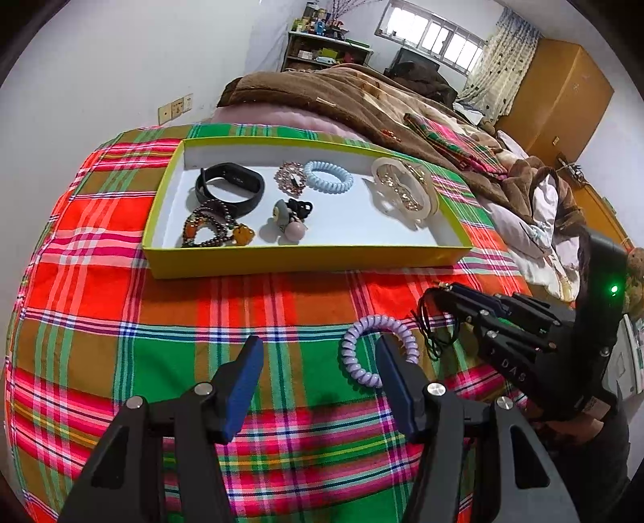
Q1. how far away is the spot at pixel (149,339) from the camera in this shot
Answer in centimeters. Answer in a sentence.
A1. I'd say 12.6 cm.

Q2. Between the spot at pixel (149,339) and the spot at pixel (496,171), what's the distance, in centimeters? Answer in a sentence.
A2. The distance is about 101.3 cm.

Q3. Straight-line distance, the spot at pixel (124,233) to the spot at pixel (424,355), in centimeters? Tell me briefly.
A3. Around 26.0 cm.

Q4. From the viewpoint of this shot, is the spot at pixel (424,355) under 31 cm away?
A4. Yes

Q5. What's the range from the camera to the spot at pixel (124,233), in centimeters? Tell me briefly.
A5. Roughly 15.7 cm.

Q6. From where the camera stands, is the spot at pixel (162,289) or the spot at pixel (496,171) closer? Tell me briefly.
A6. The spot at pixel (162,289), by the look of it.

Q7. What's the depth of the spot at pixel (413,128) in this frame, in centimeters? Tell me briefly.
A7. Roughly 63.0 cm.

